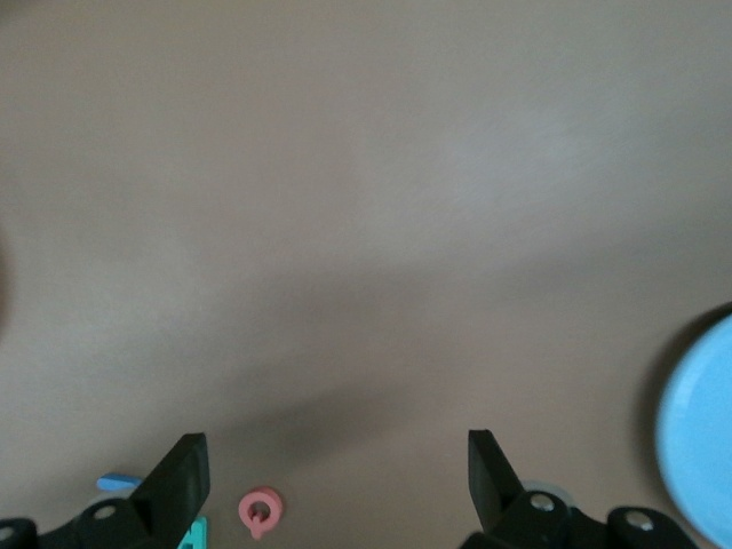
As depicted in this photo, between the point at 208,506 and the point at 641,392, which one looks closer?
the point at 641,392

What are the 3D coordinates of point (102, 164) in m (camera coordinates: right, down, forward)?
(-0.204, -0.086, 0.336)

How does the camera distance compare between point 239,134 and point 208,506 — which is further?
point 208,506

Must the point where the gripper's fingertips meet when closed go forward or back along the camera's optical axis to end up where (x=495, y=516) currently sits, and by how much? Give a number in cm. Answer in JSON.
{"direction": "back", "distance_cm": 4.8}

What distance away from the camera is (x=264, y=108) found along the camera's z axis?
0.326m

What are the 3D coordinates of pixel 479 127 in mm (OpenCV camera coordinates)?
(80, -107, 318)

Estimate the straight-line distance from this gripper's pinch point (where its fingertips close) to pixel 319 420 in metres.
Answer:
0.185

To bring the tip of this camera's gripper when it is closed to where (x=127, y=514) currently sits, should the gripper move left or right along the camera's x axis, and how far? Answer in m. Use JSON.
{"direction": "left", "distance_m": 0.045}

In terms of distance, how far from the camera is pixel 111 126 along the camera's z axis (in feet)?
1.093

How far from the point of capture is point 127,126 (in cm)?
33.2

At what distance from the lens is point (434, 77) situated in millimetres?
317

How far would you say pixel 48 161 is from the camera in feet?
1.107

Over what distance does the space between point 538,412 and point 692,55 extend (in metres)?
0.276

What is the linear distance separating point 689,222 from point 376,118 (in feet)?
0.777

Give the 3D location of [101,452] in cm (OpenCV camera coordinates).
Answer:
(-21.5, 14.2, 35.3)

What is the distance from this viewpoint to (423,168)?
322 millimetres

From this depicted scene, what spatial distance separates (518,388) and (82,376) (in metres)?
0.340

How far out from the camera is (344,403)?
0.338 metres

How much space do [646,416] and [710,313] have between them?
0.088 meters

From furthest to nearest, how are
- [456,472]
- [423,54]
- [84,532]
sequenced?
1. [456,472]
2. [423,54]
3. [84,532]

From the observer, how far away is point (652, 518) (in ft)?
0.307

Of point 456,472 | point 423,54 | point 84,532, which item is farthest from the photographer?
point 456,472

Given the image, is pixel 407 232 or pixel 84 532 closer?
pixel 84 532

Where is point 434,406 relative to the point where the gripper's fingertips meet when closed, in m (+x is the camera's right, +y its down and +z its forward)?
(0.060, 0.039, 0.171)

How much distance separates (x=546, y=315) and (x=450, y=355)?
76 millimetres

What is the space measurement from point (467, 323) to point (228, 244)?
0.620 ft

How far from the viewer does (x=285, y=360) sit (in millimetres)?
338
